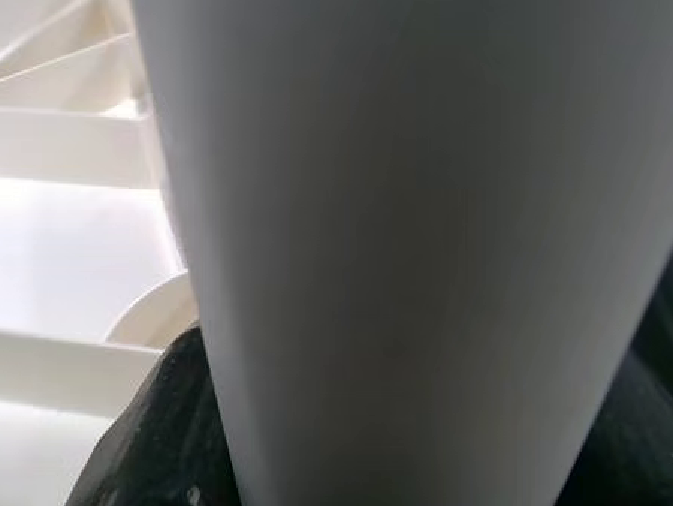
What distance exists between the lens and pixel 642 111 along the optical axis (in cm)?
4.7

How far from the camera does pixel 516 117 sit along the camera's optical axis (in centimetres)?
4.6

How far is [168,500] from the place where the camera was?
5.5cm

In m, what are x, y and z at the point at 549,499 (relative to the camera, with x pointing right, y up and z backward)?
(0.021, -0.024, -0.060)

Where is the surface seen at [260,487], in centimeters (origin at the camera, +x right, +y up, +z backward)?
(-0.8, -2.3, -6.0)

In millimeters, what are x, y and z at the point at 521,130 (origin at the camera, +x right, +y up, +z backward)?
(14, 9, -46)

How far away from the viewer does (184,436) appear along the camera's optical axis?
0.196 feet

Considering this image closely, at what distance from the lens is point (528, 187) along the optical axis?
4.9cm

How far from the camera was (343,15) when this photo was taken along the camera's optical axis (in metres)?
0.042

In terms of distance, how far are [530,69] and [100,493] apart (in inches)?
2.08

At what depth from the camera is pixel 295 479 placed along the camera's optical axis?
0.188ft

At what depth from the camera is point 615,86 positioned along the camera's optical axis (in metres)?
0.046

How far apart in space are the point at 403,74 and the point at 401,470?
34 mm

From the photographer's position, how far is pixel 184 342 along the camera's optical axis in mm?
70

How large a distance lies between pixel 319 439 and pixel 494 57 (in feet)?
0.114
